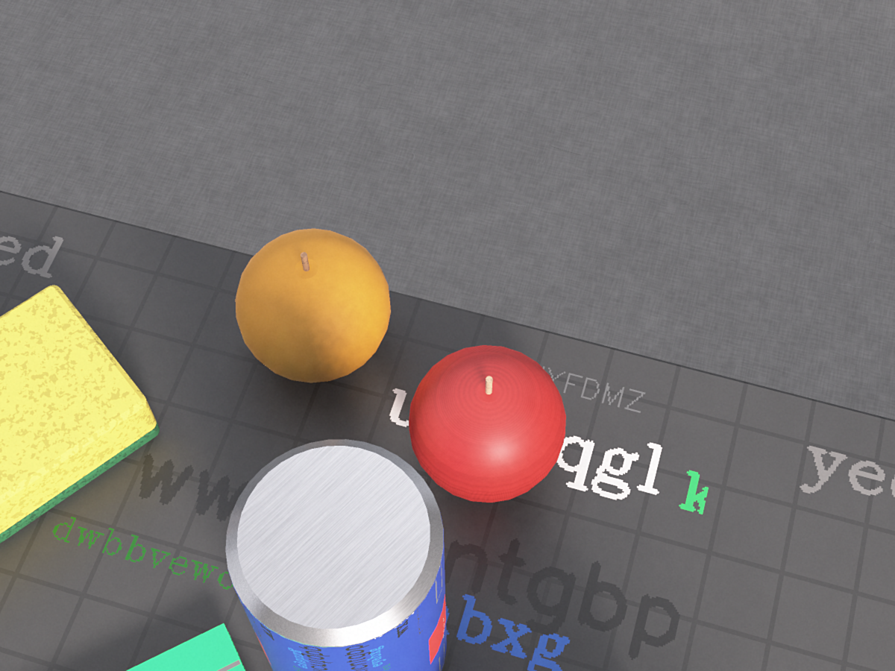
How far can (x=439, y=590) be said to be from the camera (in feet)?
1.38

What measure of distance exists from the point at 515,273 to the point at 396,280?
0.13m

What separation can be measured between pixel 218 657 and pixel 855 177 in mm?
1231

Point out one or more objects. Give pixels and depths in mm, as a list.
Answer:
- can [341, 561]: 400 mm

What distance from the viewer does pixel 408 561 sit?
1.311 feet

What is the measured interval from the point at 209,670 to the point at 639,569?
0.551 ft

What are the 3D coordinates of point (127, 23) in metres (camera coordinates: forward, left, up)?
(1.671, 0.397, 0.387)

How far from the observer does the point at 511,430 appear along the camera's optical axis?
49.6 centimetres

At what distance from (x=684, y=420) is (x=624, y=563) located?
2.67 inches

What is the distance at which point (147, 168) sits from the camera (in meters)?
1.57

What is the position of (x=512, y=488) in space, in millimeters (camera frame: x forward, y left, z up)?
(507, -25, -58)

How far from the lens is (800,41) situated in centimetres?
165.0

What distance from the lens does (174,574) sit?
52.5cm

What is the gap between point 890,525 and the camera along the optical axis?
53.3 cm

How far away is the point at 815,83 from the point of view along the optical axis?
5.311ft

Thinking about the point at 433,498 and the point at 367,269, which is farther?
the point at 367,269

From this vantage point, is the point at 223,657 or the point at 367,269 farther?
the point at 367,269
